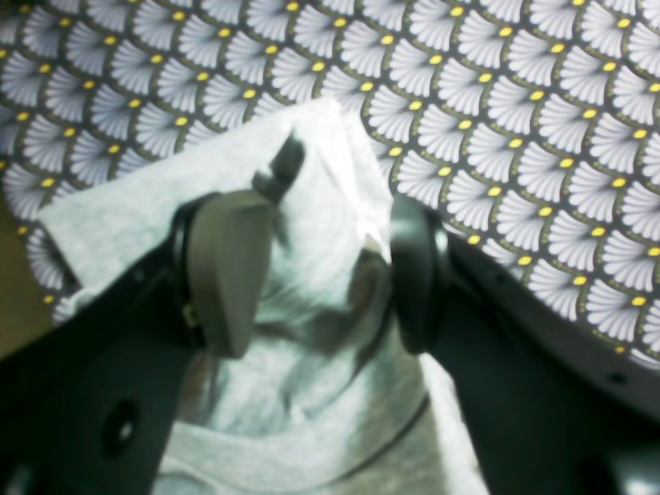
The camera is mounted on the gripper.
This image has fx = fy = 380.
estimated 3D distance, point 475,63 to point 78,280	23.2cm
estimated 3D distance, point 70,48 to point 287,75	11.8cm
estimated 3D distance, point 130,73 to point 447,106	16.6cm
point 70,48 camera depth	19.6cm
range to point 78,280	18.7cm
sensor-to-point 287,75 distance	19.6cm
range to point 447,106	19.6cm
